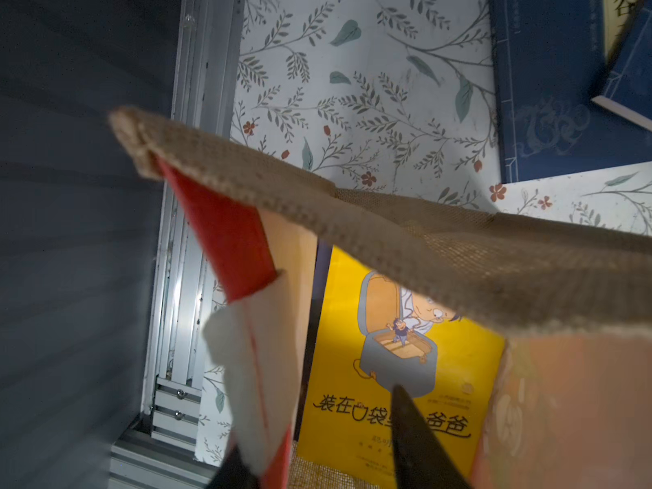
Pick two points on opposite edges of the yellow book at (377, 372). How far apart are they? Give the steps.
Physical size ≈ 14.7 cm
Opposite edges: (314, 355), (487, 402)
Size in the image = √((487 − 314)² + (402 − 355)²) = 179 px
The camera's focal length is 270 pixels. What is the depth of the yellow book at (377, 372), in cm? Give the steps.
Depth = focal length × physical size ÷ size in the image = 270 × 14.7 ÷ 179 = 22.2 cm
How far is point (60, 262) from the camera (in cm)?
25.3
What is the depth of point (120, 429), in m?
0.369
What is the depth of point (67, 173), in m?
0.242
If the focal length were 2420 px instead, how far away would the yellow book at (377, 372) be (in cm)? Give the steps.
Depth = focal length × physical size ÷ size in the image = 2420 × 14.7 ÷ 179 = 198.7 cm
